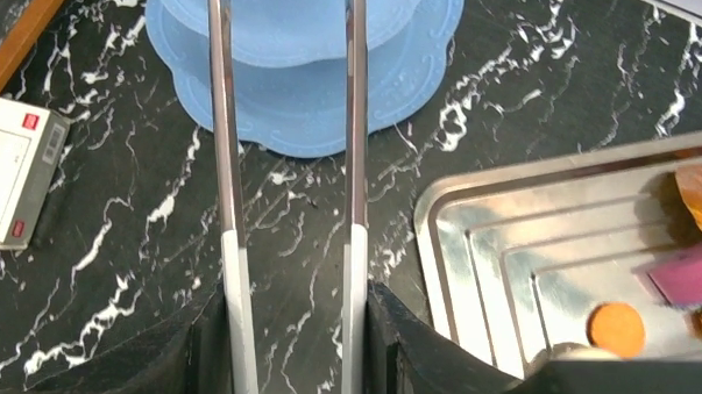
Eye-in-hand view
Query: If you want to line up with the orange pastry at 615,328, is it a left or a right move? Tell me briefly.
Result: Right, judging by the image.
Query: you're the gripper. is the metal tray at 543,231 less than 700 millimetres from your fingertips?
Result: yes
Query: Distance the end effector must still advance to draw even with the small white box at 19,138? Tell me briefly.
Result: 232 millimetres more.
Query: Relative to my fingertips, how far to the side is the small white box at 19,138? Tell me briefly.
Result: Maybe 230 millimetres left.
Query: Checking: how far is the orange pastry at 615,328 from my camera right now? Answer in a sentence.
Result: The orange pastry at 615,328 sits about 389 millimetres away.
